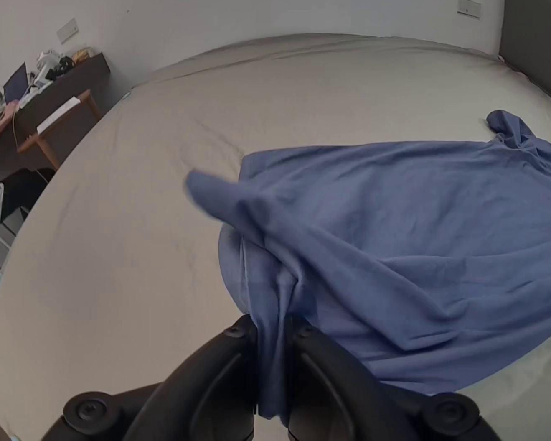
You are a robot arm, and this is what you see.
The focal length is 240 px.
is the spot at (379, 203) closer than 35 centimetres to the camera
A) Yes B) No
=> A) Yes
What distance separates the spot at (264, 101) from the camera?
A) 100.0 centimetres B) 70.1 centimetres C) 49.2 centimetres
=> C) 49.2 centimetres
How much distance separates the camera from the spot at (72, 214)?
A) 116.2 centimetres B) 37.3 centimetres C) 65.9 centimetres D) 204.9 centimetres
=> B) 37.3 centimetres
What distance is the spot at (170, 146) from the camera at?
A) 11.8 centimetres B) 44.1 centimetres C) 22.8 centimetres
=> B) 44.1 centimetres
